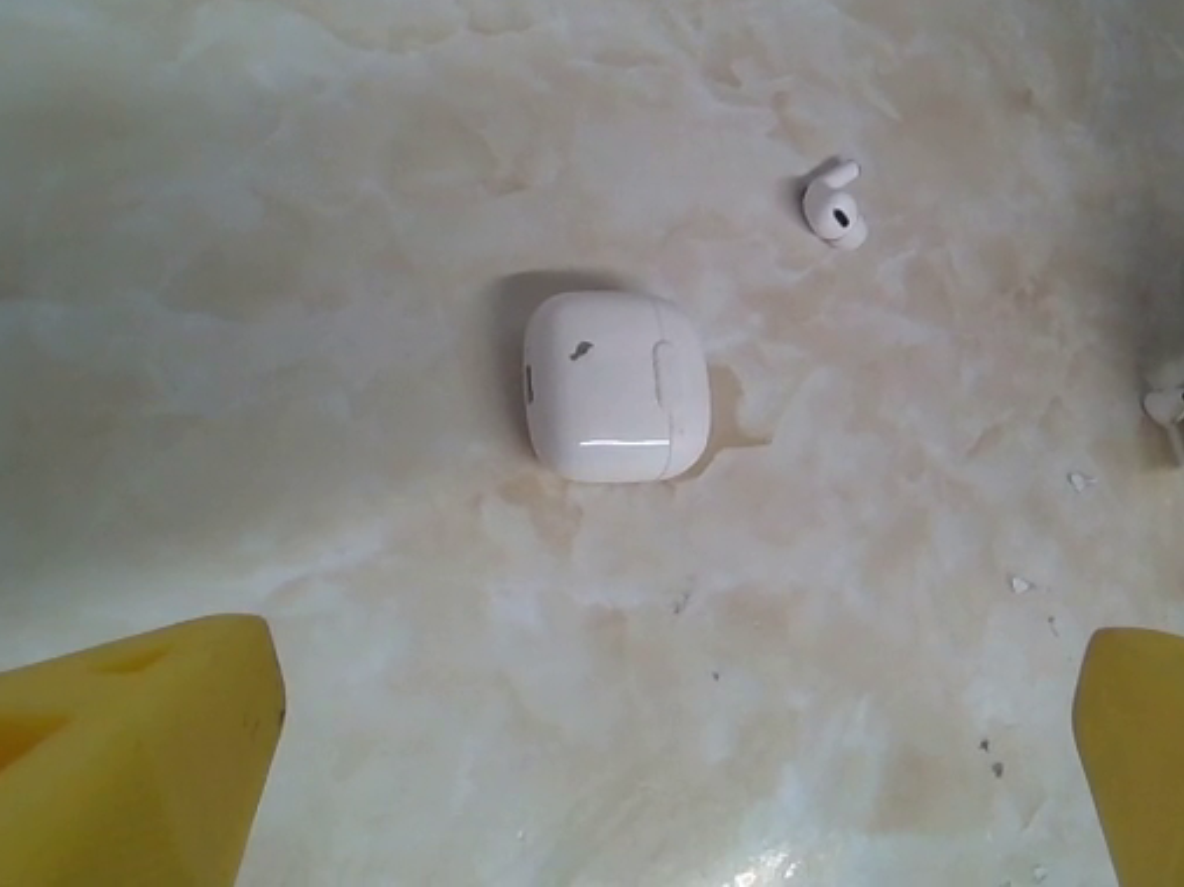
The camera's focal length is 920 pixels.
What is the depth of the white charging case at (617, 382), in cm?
21.6
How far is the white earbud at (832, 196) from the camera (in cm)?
29.5
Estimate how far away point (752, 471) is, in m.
0.25
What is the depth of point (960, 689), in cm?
26.8
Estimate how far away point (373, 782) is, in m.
0.18
